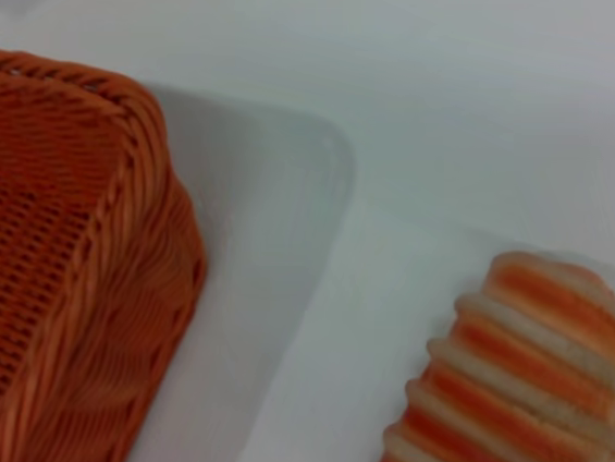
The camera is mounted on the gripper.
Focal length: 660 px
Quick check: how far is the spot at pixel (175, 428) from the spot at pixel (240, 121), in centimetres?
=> 15.2
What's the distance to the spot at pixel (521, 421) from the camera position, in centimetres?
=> 21.0
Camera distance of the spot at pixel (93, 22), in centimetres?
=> 40.9
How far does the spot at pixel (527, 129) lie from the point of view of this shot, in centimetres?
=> 27.9
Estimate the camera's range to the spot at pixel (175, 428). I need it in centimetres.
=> 29.1
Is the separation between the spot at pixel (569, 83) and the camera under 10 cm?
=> No
